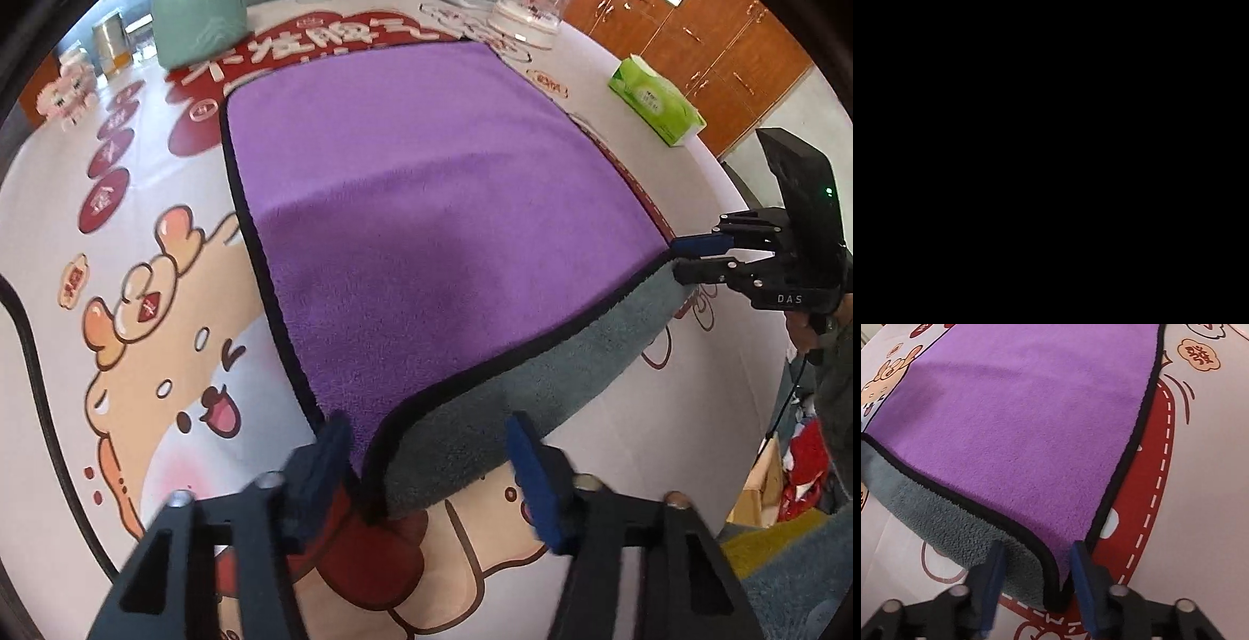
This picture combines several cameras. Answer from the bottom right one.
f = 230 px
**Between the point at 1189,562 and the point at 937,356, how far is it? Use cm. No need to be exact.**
33

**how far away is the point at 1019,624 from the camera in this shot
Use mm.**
121

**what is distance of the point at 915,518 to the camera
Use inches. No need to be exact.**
6

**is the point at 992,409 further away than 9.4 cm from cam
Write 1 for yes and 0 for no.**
1

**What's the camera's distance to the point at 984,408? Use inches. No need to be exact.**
7

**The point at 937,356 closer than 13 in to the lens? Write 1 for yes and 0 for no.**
1

